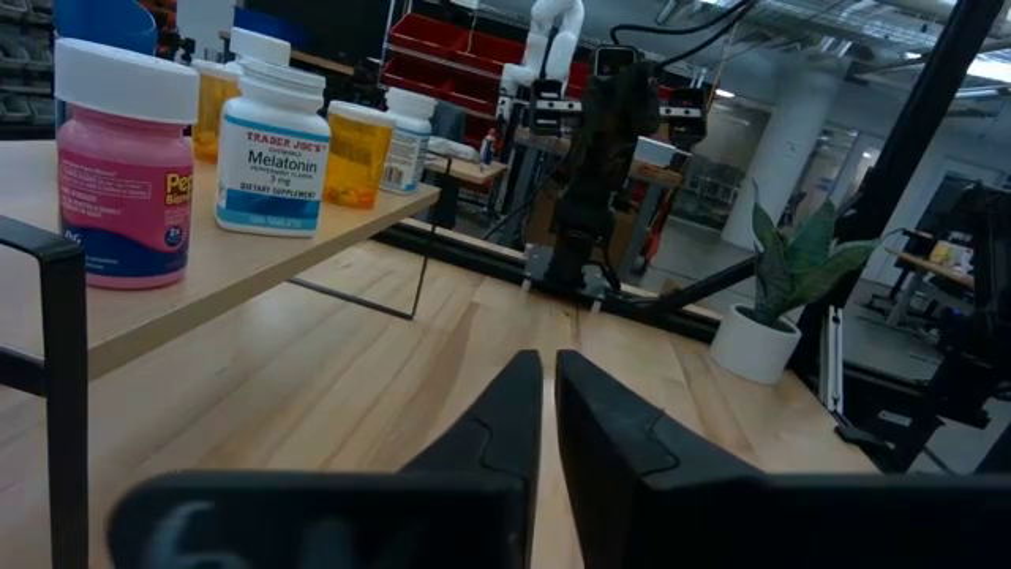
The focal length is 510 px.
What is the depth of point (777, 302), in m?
0.660
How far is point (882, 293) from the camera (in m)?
4.856
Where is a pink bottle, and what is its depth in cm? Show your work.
Position in the image: (128, 92)
Edge pixels: (127, 51), (127, 288)
Size in the image = 288 - 51 = 237 px
Physical size ≈ 7.7 cm
Depth = focal length · physical size / size in the image = 510 · 7.7 / 237 = 16.6 cm
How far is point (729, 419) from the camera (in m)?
0.542
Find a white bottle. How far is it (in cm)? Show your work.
Position in the image: (275, 133)
Edge pixels: (265, 232), (281, 67)
Size in the image = √((281 - 265)² + (232 - 67)²) = 166 px
Physical size ≈ 7.9 cm
Depth = focal length · physical size / size in the image = 510 · 7.9 / 166 = 24.3 cm
